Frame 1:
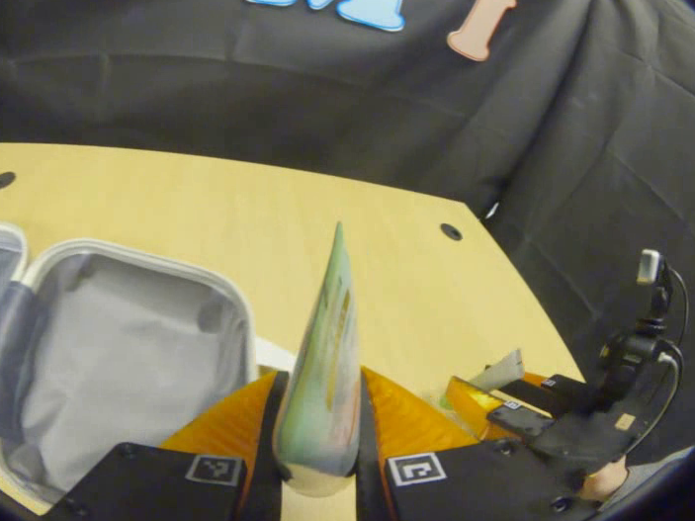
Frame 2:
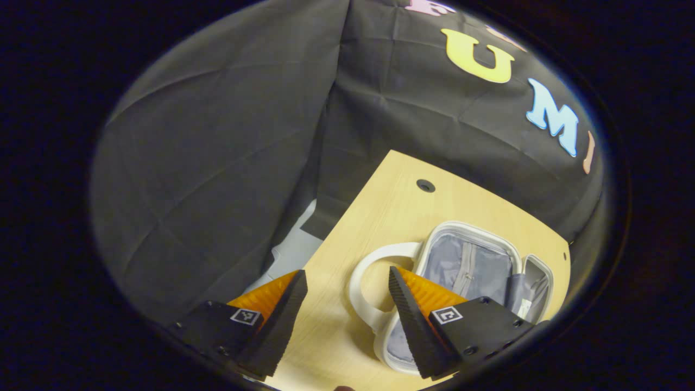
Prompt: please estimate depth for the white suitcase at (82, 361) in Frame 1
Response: ~9.2 inches

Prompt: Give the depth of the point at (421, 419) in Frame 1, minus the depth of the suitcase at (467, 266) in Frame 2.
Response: -6.8 inches

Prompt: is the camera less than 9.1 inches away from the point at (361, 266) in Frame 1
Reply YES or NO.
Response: NO

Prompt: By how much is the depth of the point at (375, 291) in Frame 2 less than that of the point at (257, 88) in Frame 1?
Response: 17.2 inches

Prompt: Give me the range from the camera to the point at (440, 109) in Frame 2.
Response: ~23.8 inches

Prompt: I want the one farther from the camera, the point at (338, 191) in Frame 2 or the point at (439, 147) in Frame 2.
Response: the point at (338, 191) in Frame 2

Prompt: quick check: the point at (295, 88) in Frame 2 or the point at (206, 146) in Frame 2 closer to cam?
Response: the point at (206, 146) in Frame 2

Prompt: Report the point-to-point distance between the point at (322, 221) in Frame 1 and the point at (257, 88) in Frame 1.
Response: ~18.8 inches

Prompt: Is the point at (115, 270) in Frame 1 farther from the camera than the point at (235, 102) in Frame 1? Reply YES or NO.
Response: NO

